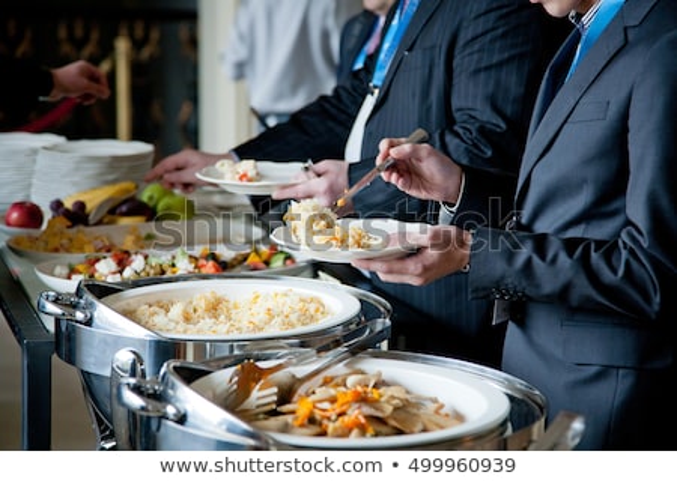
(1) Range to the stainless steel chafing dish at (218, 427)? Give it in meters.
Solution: about 1.674 m
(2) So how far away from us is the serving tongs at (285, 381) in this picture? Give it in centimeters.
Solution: about 181.6 cm
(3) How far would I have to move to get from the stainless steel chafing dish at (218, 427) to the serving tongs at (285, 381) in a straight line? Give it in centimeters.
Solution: about 15.9 cm
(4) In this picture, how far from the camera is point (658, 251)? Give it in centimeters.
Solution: about 201.7 cm
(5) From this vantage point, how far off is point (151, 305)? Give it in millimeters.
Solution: about 2201 mm
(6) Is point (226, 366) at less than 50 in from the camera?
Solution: no
